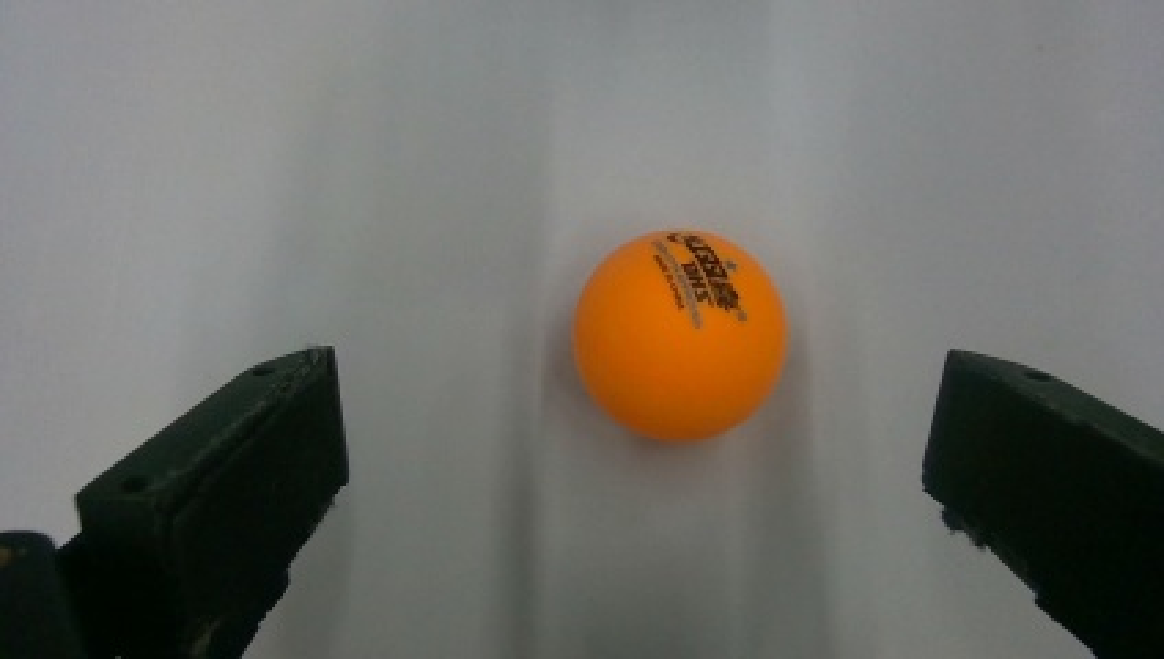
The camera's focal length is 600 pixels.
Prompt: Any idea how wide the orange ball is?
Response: 1.5 inches

